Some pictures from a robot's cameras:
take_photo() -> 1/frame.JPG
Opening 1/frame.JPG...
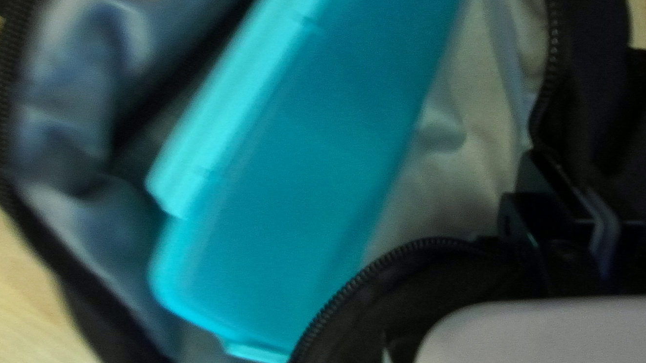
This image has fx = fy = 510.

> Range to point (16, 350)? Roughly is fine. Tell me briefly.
Point (16, 350) appears at a camera distance of 277 mm.
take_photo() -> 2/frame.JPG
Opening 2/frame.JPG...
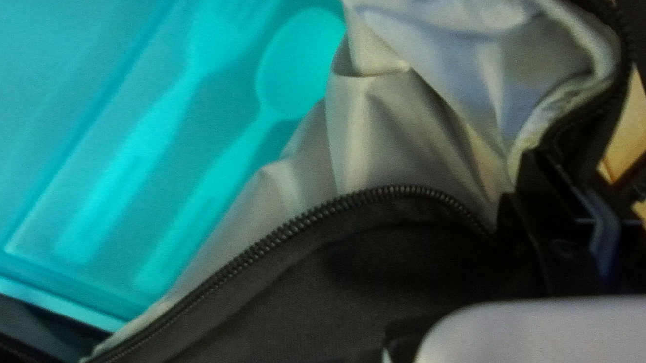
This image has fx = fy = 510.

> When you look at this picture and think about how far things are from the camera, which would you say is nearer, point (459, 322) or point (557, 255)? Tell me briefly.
Depth-wise, of point (459, 322) and point (557, 255), the nearer is point (459, 322).
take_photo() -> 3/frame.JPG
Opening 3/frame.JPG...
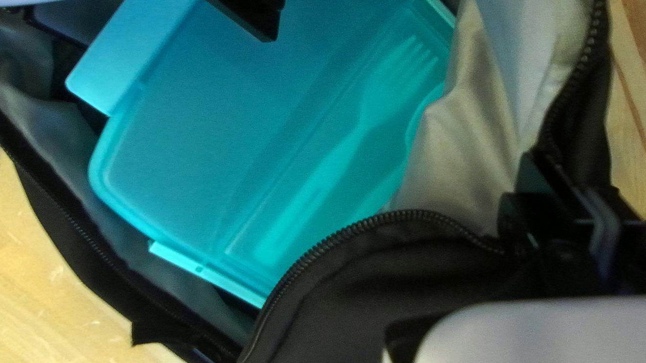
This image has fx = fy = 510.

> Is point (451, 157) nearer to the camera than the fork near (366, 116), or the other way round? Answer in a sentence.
The nearer to the camera, of the fork near (366, 116) and point (451, 157), is point (451, 157).
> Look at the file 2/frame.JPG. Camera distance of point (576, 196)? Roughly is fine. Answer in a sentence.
The estimated depth of point (576, 196) from the camera is 136 mm.
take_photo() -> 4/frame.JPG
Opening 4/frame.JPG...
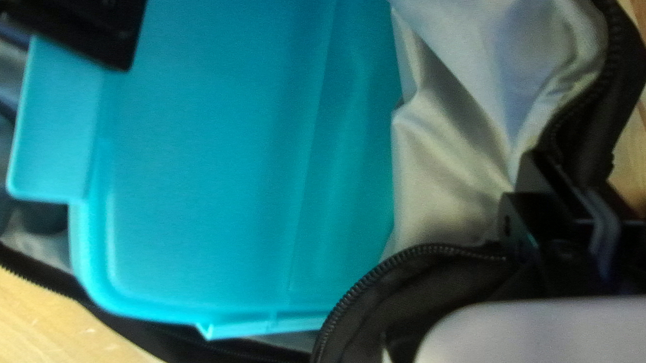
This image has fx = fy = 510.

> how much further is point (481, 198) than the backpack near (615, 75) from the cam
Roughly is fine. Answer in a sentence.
Seen from the camera, point (481, 198) lies further off than the backpack near (615, 75) by about 49 mm.
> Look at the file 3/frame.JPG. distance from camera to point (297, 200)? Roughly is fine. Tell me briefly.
Point (297, 200) has a depth from the camera of 260 mm.
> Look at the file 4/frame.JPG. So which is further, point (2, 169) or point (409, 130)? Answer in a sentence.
Comparing point (2, 169) with point (409, 130), the object at greater depth is point (2, 169).
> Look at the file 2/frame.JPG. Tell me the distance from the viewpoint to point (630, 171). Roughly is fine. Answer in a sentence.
Seen from the camera, point (630, 171) lies at a depth of 482 mm.
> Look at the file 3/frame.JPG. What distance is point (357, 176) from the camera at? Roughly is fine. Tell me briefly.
Looking through the camera, point (357, 176) is about 267 mm away.
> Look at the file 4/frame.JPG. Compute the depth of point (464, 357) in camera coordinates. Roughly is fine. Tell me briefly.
Point (464, 357) sits 80 mm from the camera.
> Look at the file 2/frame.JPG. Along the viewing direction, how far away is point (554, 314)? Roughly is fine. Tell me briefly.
The depth at point (554, 314) is 87 mm.
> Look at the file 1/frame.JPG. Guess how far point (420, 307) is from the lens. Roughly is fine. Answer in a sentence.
As far as I can tell, point (420, 307) is 110 mm from the camera.
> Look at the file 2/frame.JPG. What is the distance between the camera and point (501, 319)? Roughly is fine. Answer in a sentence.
The estimated depth of point (501, 319) from the camera is 87 mm.
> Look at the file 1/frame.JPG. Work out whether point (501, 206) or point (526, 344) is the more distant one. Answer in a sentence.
As for point (501, 206) and point (526, 344), the farther away is point (501, 206).
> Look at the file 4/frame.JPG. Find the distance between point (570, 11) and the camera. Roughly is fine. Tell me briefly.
The picture puts point (570, 11) at a depth of 124 mm.
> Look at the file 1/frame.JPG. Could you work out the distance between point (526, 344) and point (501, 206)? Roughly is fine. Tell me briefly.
The 3D distance between point (526, 344) and point (501, 206) comes to 58 mm.
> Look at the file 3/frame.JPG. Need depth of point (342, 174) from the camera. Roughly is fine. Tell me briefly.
Looking through the camera, point (342, 174) is about 263 mm away.
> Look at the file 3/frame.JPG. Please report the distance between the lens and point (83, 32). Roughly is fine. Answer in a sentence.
As far as I can tell, point (83, 32) is 229 mm from the camera.
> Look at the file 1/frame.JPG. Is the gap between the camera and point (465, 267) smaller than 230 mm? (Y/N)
Y
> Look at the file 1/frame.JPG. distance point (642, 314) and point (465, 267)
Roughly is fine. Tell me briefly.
Going straight from point (642, 314) to point (465, 267) covers 40 mm.
